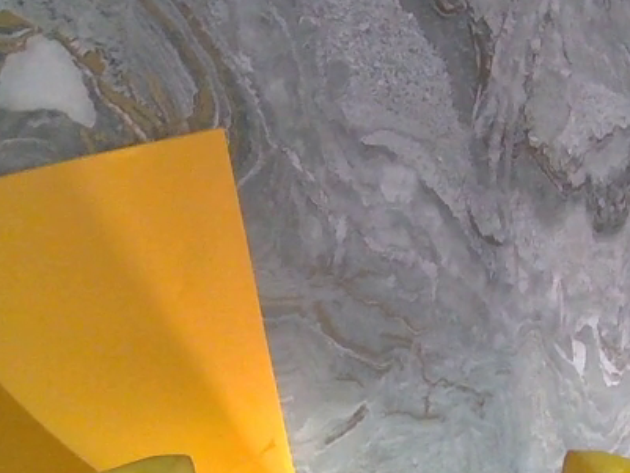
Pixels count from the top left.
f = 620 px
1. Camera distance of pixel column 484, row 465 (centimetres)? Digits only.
30.5
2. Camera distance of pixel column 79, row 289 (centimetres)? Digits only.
14.7
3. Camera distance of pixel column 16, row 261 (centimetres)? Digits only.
13.7
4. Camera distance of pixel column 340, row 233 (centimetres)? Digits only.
21.5
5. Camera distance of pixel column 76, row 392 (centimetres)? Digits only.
14.8
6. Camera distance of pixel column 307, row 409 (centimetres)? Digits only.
20.8
